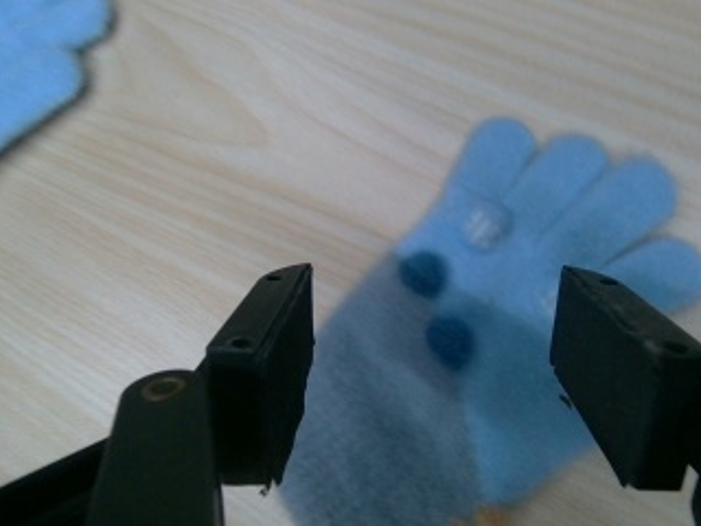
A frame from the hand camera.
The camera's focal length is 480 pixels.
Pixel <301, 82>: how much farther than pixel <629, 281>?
37 mm
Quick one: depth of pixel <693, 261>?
120 mm
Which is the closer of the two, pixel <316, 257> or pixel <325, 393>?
pixel <325, 393>
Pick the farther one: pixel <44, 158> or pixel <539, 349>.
pixel <44, 158>
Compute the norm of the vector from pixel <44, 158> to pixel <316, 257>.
109 mm
